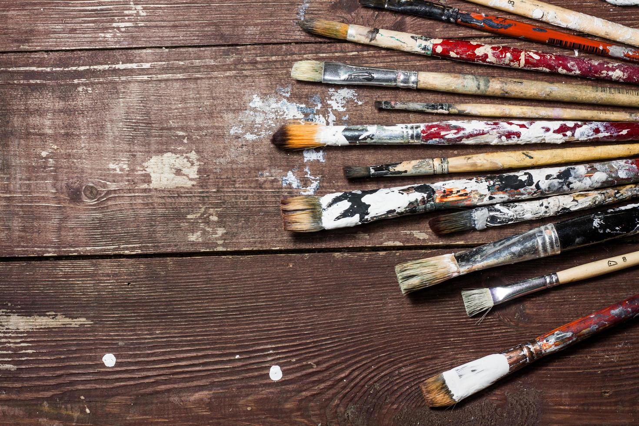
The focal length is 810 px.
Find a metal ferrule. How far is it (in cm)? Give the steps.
Location: (511, 249)
Opposite edges: (457, 263), (558, 237)
Apparent size = √((558 - 457)² + (263 - 237)²) = 104 px
Real size ≈ 4.9 cm
Distance = focal length · real size / apparent size = 810 · 4.9 / 104 = 38.2 cm
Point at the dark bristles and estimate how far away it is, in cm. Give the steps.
Location: (324, 27)
Opposite edges: (297, 22), (347, 32)
Apparent size = √((347 - 297)² + (32 - 22)²) = 51 px
Real size ≈ 2.5 cm
Distance = focal length · real size / apparent size = 810 · 2.5 / 51 = 39.7 cm
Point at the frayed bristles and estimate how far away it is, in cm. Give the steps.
Location: (426, 272)
Opposite edges: (397, 280), (457, 264)
Apparent size = √((457 - 397)² + (280 - 264)²) = 62 px
Real size ≈ 2.9 cm
Distance = focal length · real size / apparent size = 810 · 2.9 / 62 = 37.9 cm
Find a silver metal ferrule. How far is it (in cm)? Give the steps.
Location: (368, 76)
Opposite edges: (324, 72), (417, 80)
Apparent size = √((417 - 324)² + (80 - 72)²) = 93 px
Real size ≈ 4.5 cm
Distance = focal length · real size / apparent size = 810 · 4.5 / 93 = 39.2 cm
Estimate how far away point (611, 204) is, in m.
0.396
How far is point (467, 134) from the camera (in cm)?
38.9
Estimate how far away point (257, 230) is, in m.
0.399
